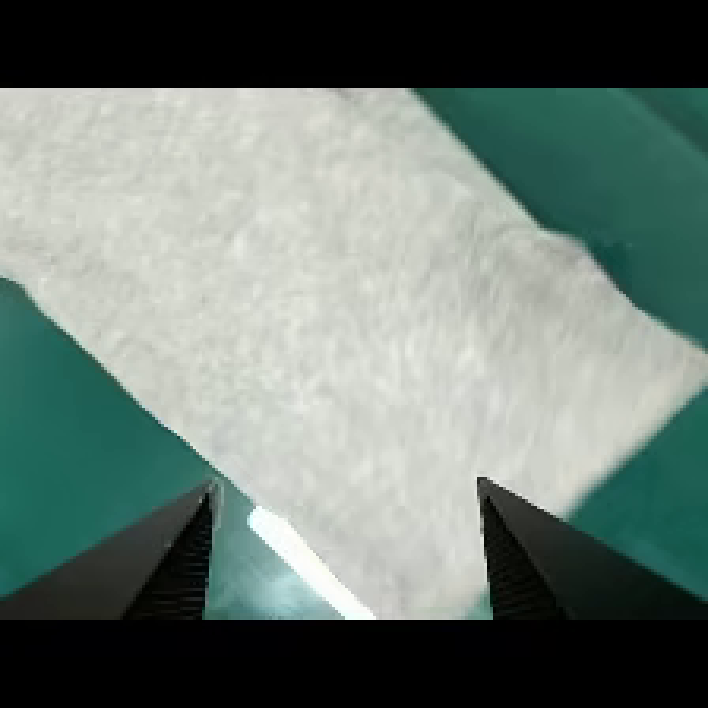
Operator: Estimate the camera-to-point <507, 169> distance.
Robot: 288 mm
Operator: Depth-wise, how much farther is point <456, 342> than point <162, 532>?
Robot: 148 mm
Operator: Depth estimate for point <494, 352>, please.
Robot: 278 mm
